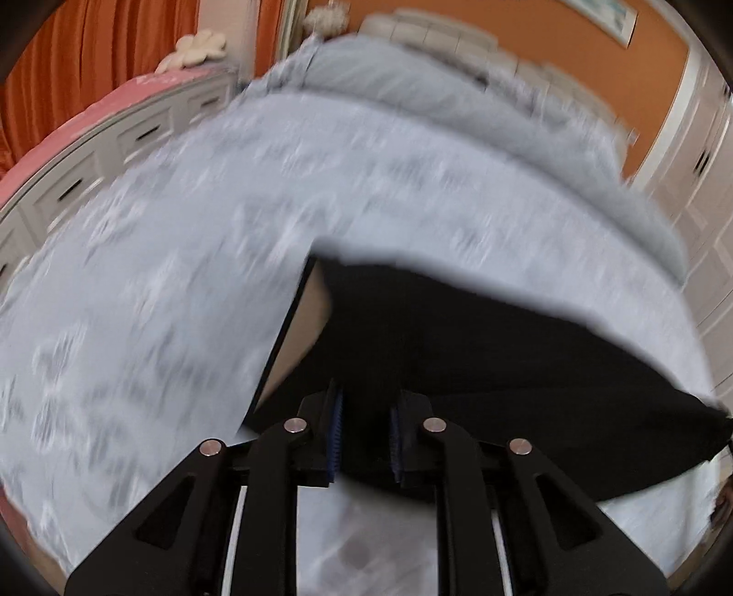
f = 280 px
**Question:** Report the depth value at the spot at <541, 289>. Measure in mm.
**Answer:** The distance from the camera to the spot at <541, 289> is 293 mm.

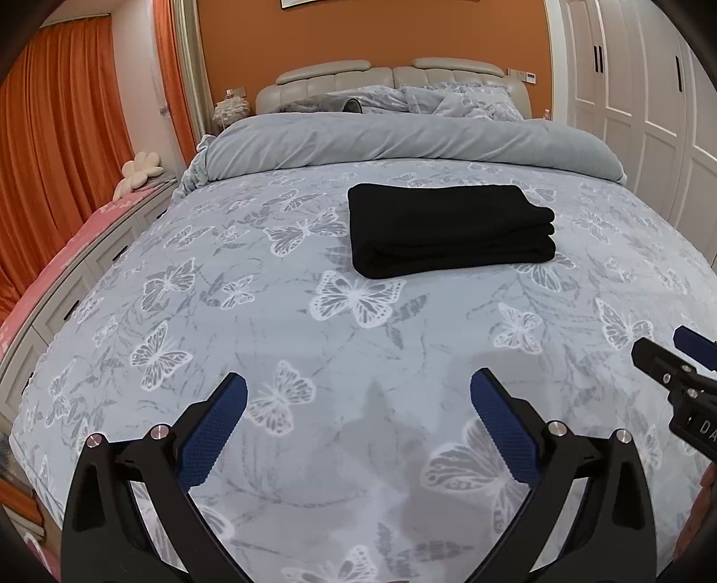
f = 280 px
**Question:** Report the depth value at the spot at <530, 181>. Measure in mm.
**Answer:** The distance from the camera to the spot at <530, 181> is 610 mm.

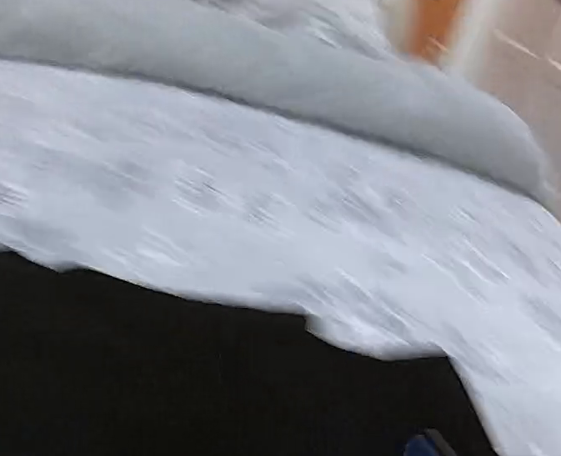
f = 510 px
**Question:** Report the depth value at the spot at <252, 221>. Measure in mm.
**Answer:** The distance from the camera to the spot at <252, 221> is 548 mm.

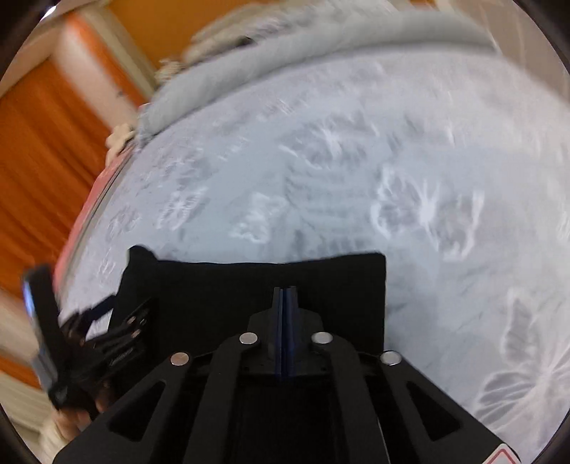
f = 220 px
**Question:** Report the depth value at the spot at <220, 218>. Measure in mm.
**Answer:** The distance from the camera to the spot at <220, 218> is 282 mm.

